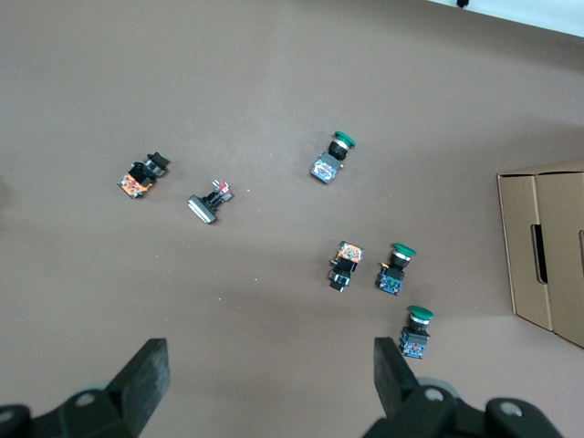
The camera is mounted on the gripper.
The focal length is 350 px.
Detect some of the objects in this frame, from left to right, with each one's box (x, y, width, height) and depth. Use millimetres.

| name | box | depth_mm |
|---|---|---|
| small toy robot | [118, 152, 52, 47] | 533 |
| small toy robot | [187, 180, 46, 44] | 541 |
| small toy robot | [311, 131, 45, 52] | 548 |
| small toy robot | [328, 241, 35, 51] | 560 |
| small toy robot | [376, 244, 40, 52] | 565 |
| small toy robot | [399, 306, 35, 53] | 571 |
| brown cardboard box | [497, 160, 87, 187] | 498 |

